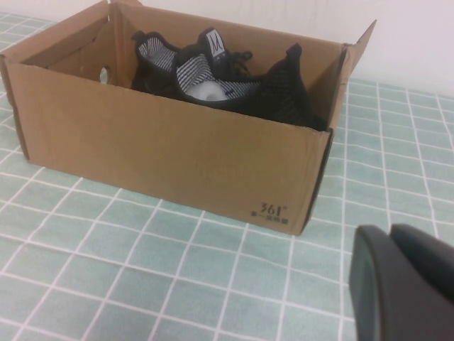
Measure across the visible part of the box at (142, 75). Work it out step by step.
Actual size ≈ 30.3 cm
Endpoints: (20, 42), (334, 129)
Apparent size = √((334 − 20)² + (129 − 42)²) = 326 px
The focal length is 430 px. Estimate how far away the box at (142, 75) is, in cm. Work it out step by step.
Depth = focal length × actual size ÷ apparent size = 430 × 30.3 ÷ 326 = 40.0 cm
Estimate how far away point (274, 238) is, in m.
0.406
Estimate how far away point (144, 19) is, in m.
0.551
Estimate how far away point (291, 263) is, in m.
0.381
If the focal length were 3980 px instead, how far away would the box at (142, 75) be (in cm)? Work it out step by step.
Depth = focal length × actual size ÷ apparent size = 3980 × 30.3 ÷ 326 = 369.9 cm
